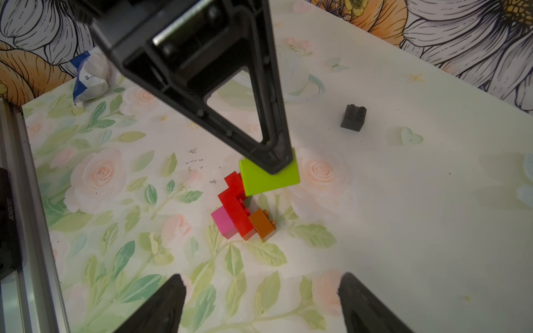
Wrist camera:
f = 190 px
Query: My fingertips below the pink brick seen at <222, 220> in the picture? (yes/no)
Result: Yes.
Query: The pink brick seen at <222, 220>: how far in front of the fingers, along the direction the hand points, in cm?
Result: Roughly 12.7 cm.
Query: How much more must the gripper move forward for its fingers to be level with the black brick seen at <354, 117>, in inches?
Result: About 9.7 in, forward only.
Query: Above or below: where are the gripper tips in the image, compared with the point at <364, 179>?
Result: The gripper tips appear below the point at <364, 179> in the image.
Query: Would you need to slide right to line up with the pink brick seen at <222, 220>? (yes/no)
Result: no
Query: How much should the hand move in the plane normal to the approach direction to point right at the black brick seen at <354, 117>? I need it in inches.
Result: Go 5.8 in right and 1.1 in up.
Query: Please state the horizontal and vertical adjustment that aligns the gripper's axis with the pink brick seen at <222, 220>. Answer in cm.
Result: Move the gripper 5.2 cm left and 7.0 cm down.
